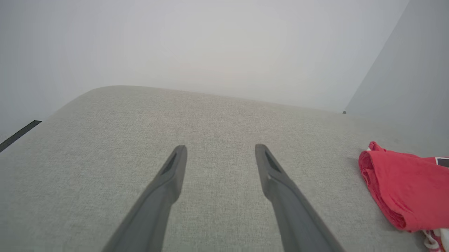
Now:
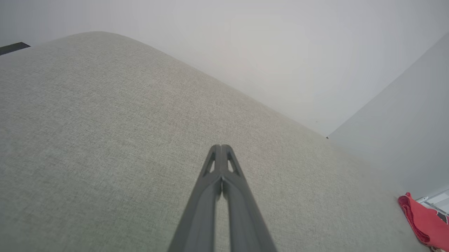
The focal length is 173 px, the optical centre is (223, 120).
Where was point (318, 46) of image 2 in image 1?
[301, 27]
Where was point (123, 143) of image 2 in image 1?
[138, 190]
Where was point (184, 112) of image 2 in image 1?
[189, 139]
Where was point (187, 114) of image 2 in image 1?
[192, 140]
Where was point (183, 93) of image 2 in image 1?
[183, 121]
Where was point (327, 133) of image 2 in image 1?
[343, 107]
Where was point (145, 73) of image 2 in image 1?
[143, 114]
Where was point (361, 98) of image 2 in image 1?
[364, 61]
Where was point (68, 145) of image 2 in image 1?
[88, 209]
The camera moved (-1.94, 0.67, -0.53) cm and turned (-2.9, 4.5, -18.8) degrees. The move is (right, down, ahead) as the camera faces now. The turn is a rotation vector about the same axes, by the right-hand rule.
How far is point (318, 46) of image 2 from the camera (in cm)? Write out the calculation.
Same point in image 1: (301, 27)
Lens distortion: small
With the camera's turn undone = (301, 27) rotated by (2.9, -4.5, 18.8) degrees = (314, 47)
Parallax in x = 314 - 318 = -4 px, too small to triangulate
Estimated depth ≈ 57.0 cm
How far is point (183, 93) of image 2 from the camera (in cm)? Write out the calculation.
Same point in image 1: (183, 121)
Lens distortion: small
With the camera's turn undone = (183, 121) rotated by (2.9, -4.5, 18.8) degrees = (172, 97)
Parallax in x = 172 - 183 = -11 px
Pixels from centre = 172 - 223 = -51 px
Depth = (focal length × move right - pixels from centre × move ahead) / parallax = (173 × (-1.94) - (-51) × (-0.53)) / (-11) = (-335.62 - 27.03) / (-11) = -362.65 / (-11) = 33.0 cm
